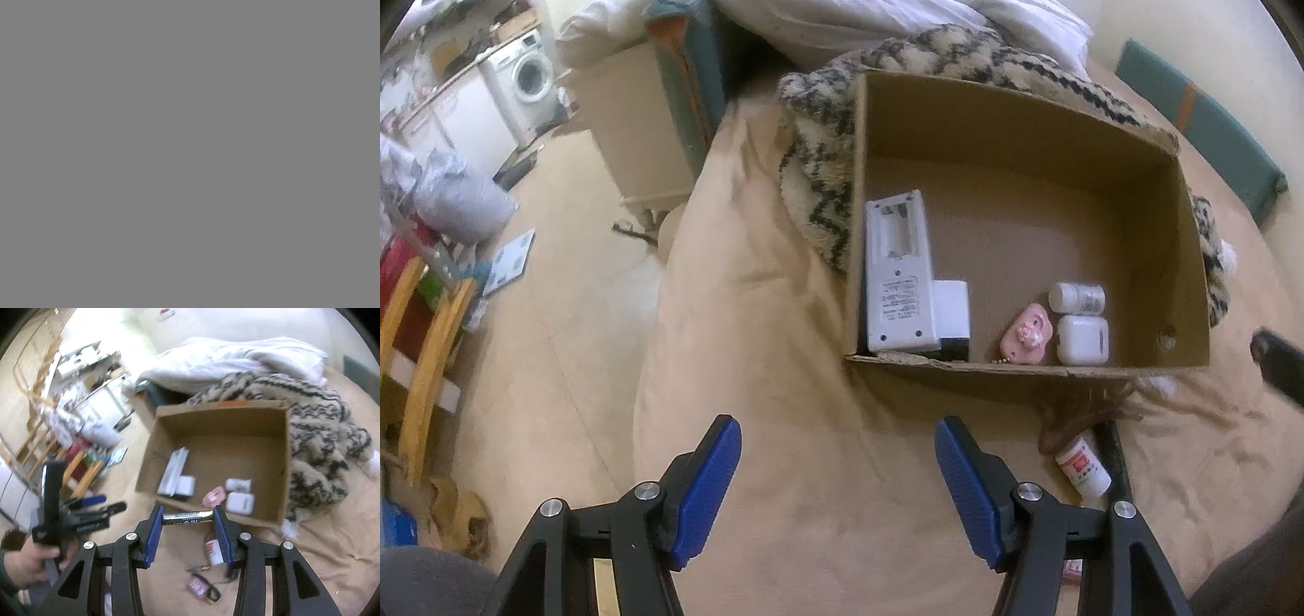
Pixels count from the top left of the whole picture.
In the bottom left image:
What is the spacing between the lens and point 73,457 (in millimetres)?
1466

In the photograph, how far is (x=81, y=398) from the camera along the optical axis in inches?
72.08

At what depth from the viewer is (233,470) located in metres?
0.304

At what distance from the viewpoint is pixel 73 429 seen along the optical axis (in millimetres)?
1050

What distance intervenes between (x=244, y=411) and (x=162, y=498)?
0.733ft

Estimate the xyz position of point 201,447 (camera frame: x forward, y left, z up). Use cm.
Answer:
(36.2, -3.0, 6.0)

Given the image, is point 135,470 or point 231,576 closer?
point 231,576

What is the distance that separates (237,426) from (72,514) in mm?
336

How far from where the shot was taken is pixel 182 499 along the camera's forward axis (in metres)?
0.318

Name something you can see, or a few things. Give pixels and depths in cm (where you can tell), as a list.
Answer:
- white remote (172, 471): 33.3 cm
- open cardboard box (286, 449): 18.5 cm
- patterned blanket (320, 455)
- pink case (213, 496): 29.5 cm
- pink key tag (197, 586): 19.8 cm
- white earbud case (240, 503): 26.2 cm

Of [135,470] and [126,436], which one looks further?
[126,436]

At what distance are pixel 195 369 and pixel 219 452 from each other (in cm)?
38.8

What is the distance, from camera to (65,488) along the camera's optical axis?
1184 mm

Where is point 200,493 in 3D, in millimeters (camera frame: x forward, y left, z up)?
(325, -25, -47)

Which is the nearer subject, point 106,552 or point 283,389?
point 106,552

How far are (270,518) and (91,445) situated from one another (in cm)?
217.3

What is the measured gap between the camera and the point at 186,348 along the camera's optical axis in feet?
2.322

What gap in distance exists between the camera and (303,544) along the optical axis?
0.579ft
